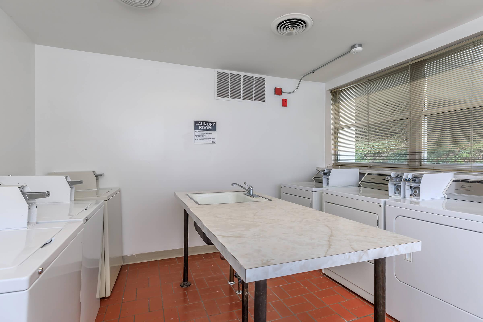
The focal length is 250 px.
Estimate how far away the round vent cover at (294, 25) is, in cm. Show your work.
Opposite edges: (271, 27), (312, 20)
Physical size ~ 38.3 cm
Size in pixels = sqrt((312 - 271)**2 + (27 - 20)**2) = 42 px
Distance = focal length * physical size / size in pixels = 250 * 38.3 / 42 = 228.0 cm
